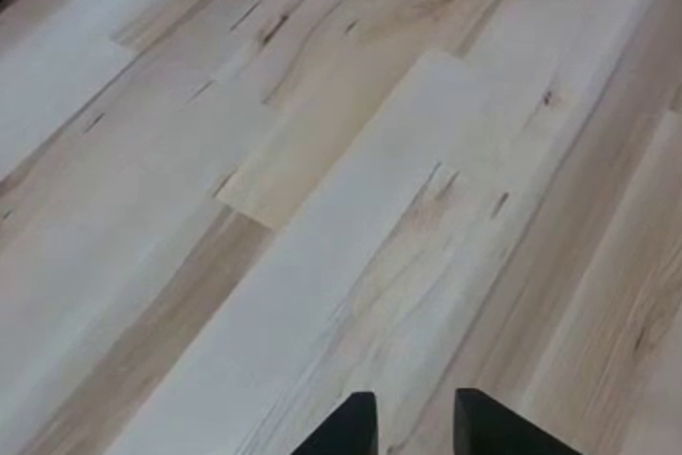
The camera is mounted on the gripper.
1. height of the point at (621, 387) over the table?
approximately 0.0in
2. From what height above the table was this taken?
approximately 9.7in
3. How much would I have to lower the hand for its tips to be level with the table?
approximately 5.5in
